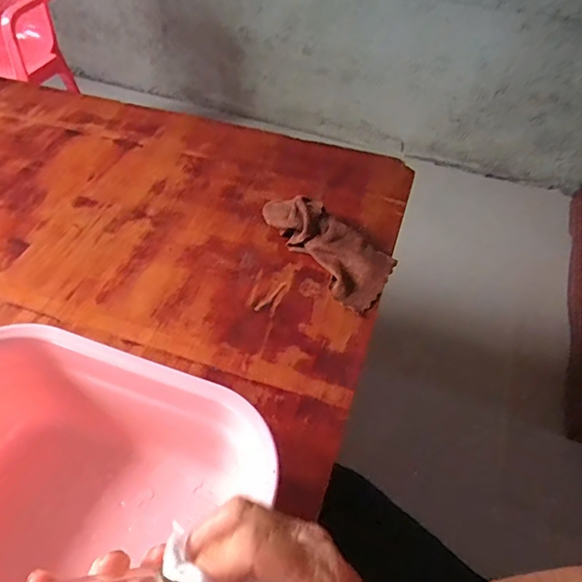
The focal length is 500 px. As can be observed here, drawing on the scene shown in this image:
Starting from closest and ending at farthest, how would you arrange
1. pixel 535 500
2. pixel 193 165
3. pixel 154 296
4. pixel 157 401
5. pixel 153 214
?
pixel 157 401 < pixel 154 296 < pixel 153 214 < pixel 193 165 < pixel 535 500

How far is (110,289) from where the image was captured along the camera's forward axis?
0.616 meters

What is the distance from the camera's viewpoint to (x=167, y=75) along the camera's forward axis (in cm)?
180.6

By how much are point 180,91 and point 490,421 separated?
1519mm

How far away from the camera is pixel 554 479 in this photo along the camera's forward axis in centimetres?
112.1

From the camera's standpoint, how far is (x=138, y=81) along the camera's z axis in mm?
1931

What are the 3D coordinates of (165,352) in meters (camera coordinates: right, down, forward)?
(-0.140, 0.068, 0.558)

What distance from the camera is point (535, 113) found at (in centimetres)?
147.6

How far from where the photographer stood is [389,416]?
1.217m

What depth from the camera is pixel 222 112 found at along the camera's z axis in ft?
6.177

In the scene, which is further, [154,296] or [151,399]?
[154,296]

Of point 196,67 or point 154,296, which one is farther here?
point 196,67

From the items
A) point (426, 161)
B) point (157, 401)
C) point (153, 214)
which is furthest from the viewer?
point (426, 161)

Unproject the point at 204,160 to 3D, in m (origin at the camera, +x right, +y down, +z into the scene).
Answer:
(-0.139, -0.210, 0.802)

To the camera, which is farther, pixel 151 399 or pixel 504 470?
pixel 504 470

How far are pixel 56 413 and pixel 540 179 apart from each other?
1627 millimetres

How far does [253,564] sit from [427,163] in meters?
1.669

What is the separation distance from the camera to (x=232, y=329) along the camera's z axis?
582 millimetres

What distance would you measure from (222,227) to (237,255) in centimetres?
5.9

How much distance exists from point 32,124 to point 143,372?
0.640 metres

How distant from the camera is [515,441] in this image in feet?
3.716

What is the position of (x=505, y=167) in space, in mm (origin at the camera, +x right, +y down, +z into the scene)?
(698, -403, 1631)

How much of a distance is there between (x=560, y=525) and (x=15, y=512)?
1.150 metres
